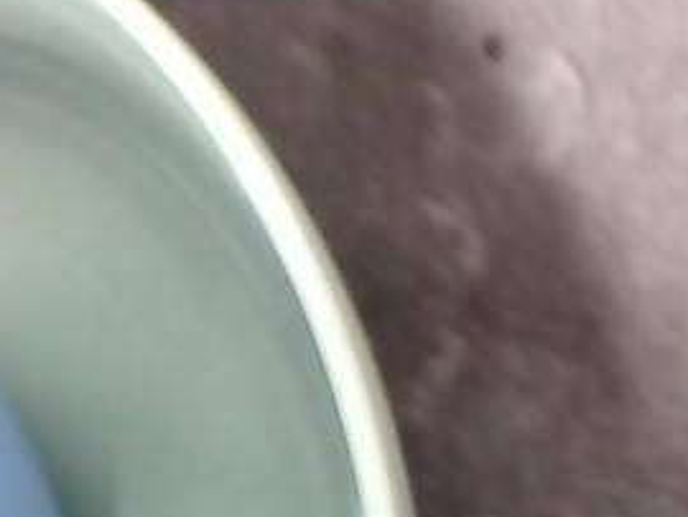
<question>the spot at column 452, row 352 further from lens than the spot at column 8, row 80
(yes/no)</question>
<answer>No.</answer>
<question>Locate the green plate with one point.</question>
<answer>column 161, row 347</answer>
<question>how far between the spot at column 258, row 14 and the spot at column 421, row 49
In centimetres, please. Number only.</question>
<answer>2.6</answer>
